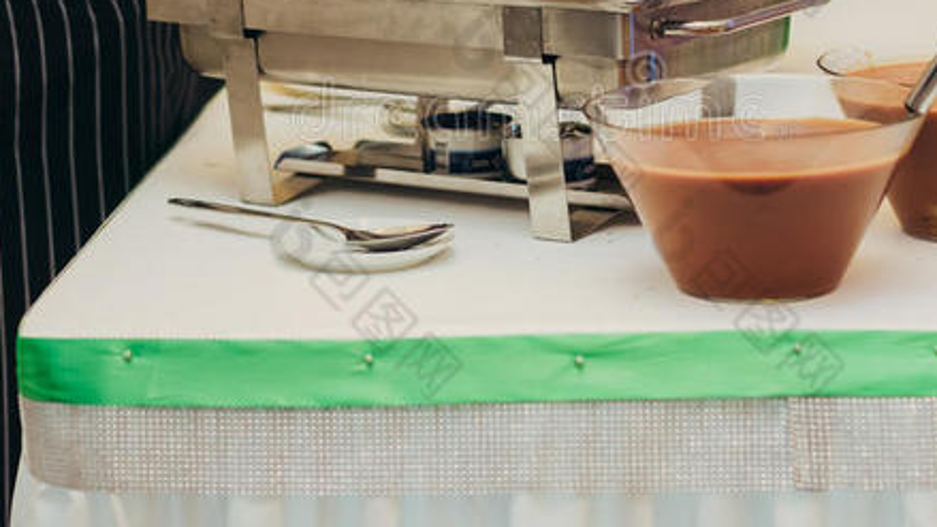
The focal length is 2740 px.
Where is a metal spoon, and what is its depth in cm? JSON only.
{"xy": [346, 231], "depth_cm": 219.1}
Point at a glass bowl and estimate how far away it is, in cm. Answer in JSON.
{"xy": [752, 178], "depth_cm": 199.2}
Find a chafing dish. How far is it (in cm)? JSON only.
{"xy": [470, 9], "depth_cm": 221.4}
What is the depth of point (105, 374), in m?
2.042
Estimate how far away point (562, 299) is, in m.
2.088
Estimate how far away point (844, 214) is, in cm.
202.4
